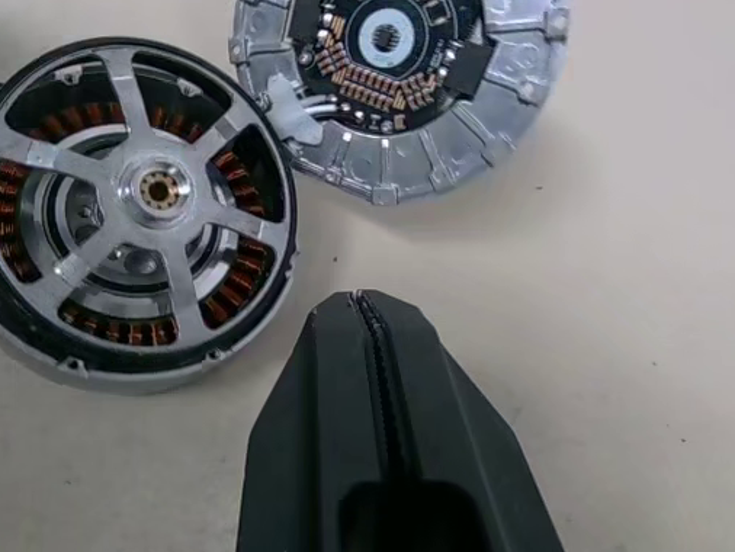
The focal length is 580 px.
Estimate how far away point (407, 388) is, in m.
0.067
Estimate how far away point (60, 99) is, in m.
0.141
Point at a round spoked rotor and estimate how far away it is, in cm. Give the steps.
Location: (125, 222)
Opposite edges: (112, 386), (139, 40)
Size in the image = √((139 − 112)² + (386 − 40)²) = 347 px
True size ≈ 8.6 cm
Depth = focal length × true size ÷ size in the image = 580 × 8.6 ÷ 347 = 14.4 cm
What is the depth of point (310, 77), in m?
0.153
